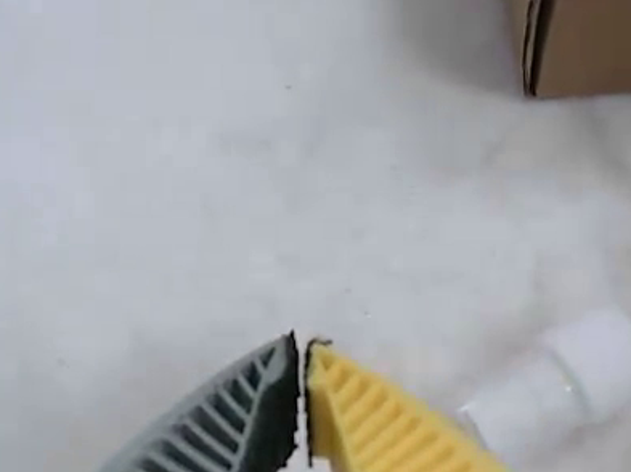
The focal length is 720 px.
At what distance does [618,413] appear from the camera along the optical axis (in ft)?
0.553

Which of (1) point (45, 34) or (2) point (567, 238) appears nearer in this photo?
(2) point (567, 238)

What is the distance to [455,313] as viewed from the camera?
0.183m

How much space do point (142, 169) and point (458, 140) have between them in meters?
0.097

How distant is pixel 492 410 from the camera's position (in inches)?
6.62

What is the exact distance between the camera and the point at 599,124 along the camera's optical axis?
0.676ft

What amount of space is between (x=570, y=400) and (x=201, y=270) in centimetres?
10.3

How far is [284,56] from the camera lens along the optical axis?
0.243 m

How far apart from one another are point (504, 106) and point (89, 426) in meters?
0.147

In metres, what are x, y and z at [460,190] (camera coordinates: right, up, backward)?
(0.041, 0.013, -0.203)

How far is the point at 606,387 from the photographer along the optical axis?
0.162 m

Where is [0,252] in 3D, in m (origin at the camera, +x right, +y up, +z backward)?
(-0.093, -0.005, -0.220)

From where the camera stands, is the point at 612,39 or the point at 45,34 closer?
the point at 612,39

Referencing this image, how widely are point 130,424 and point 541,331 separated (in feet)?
0.349

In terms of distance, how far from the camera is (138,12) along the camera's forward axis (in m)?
0.266

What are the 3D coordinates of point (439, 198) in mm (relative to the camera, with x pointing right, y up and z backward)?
(35, 11, -203)

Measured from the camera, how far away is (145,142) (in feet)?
0.765

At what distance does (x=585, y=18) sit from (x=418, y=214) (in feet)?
0.219

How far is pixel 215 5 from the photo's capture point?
0.854ft

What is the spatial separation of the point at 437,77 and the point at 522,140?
0.036 metres
